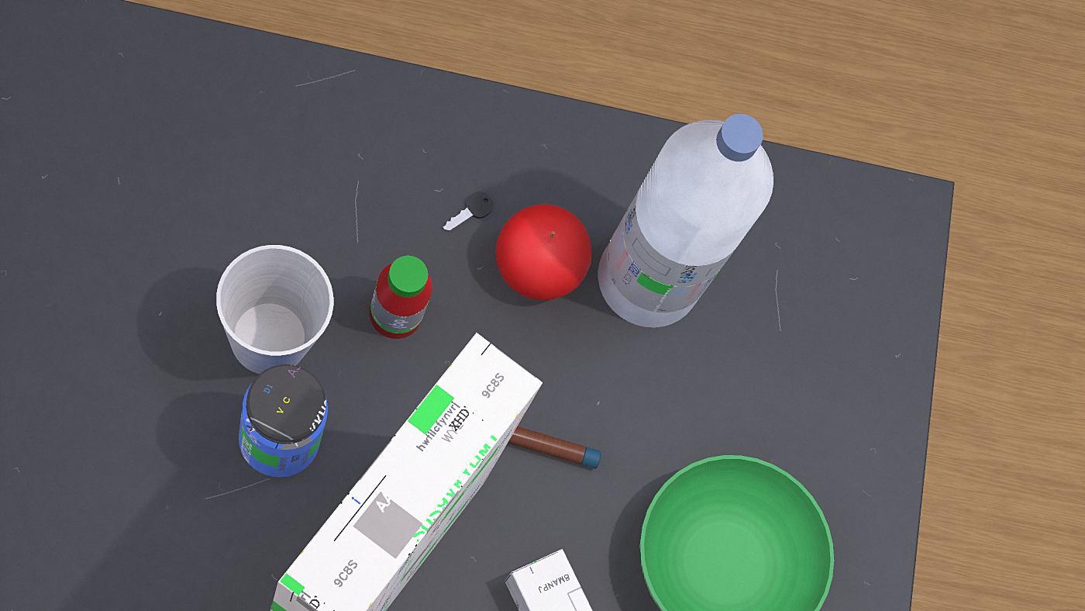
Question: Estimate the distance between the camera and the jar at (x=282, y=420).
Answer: 1.61 metres.

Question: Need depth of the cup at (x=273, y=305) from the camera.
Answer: 1.75 metres.

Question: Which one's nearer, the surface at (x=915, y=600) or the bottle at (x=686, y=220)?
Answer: The bottle at (x=686, y=220).

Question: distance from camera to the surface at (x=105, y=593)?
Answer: 1.66 metres.

